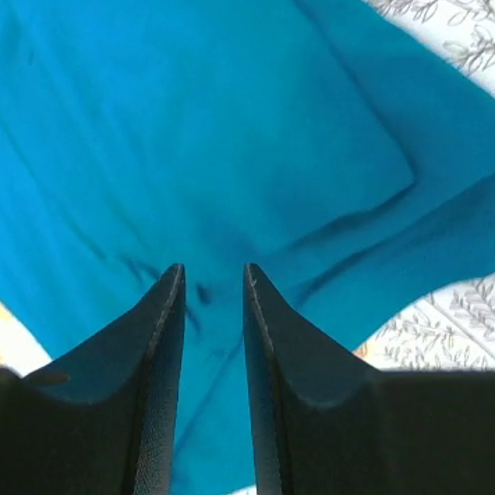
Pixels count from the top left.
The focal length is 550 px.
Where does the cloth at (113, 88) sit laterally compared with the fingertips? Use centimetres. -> Probably 4.1 centimetres left.
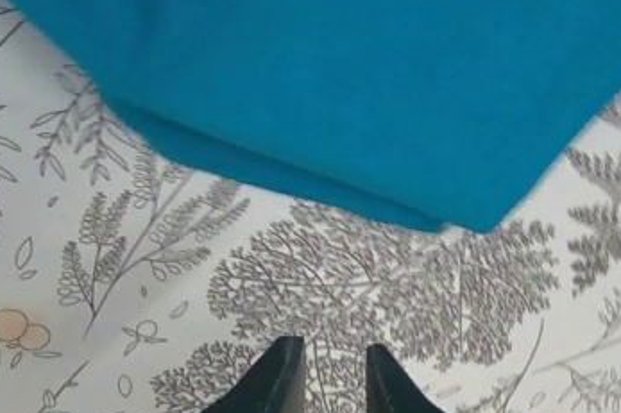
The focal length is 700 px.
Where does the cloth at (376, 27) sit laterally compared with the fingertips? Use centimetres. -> Probably 1.1 centimetres right.
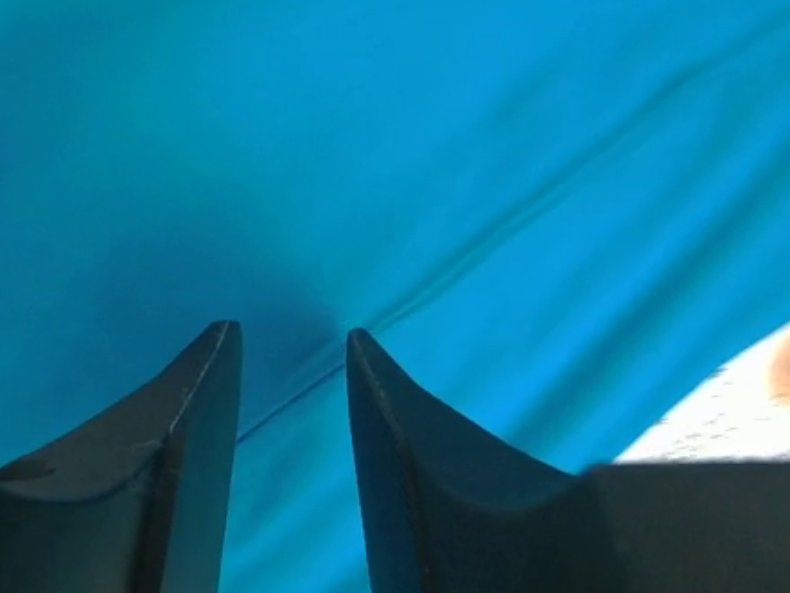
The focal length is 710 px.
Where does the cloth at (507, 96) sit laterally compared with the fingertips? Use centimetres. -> Probably 4.8 centimetres right.
